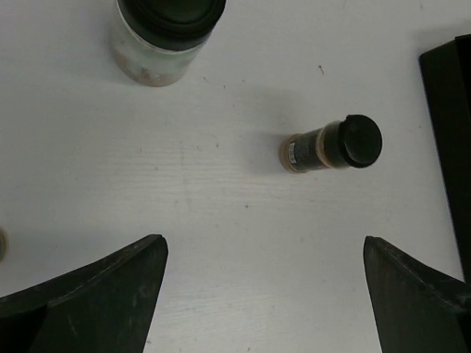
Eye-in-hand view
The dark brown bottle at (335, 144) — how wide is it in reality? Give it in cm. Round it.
3cm.

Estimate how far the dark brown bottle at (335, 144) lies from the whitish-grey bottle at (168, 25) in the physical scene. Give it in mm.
137mm.

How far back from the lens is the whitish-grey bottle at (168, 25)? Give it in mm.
215mm.

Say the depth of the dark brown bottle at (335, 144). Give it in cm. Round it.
27cm.

